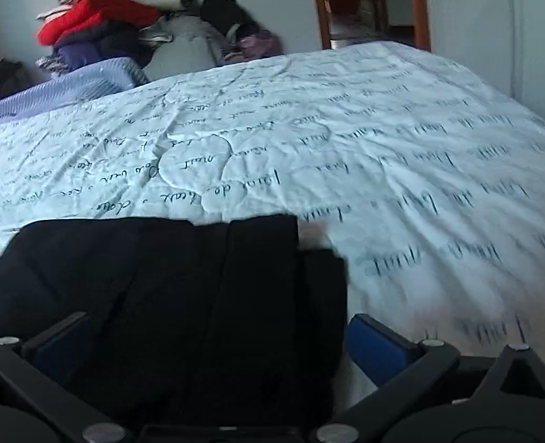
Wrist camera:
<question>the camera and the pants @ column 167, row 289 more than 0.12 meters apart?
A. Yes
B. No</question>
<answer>A</answer>
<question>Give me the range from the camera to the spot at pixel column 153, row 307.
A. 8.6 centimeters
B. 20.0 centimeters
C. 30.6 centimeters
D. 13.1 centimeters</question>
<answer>B</answer>
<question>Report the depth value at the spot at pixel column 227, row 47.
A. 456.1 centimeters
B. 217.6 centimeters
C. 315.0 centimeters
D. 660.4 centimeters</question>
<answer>B</answer>
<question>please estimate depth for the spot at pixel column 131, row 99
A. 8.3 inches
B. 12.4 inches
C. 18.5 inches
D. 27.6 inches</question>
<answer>D</answer>
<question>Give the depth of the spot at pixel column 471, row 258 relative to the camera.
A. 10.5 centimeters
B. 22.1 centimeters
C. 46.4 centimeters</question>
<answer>B</answer>
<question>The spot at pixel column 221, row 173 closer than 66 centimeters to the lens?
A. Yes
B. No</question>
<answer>A</answer>
